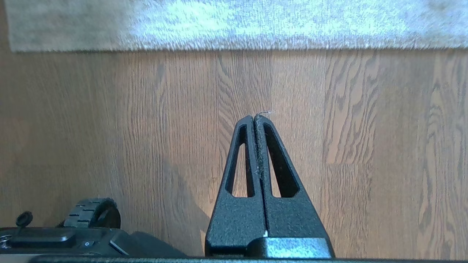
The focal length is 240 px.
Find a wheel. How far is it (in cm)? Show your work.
Pixel: (95, 213)
Endpoints: (70, 212), (119, 213)
Apparent size = sqrt((119 - 70)^2 + (213 - 212)^2) = 49 px
Actual size: about 10.3 cm
Depth = focal length * actual size / apparent size = 240 * 10.3 / 49 = 50.4 cm
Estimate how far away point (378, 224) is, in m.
0.579
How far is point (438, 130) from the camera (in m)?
0.558
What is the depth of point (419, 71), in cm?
53.7
